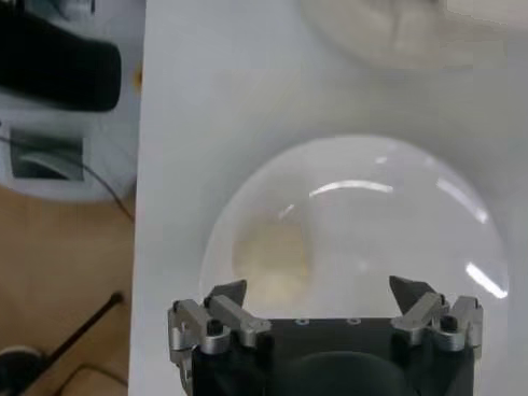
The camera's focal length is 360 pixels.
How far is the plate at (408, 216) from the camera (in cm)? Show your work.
Physical size ≈ 28.6 cm
Edges: (221, 213), (503, 251)
Size in pixels = √((503 - 221)² + (251 - 213)²) = 285 px
Distance from the camera = focal length × physical size / size in pixels = 360 × 28.6 / 285 = 36.1 cm
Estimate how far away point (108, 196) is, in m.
0.871
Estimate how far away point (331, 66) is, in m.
0.376
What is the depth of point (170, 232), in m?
0.365
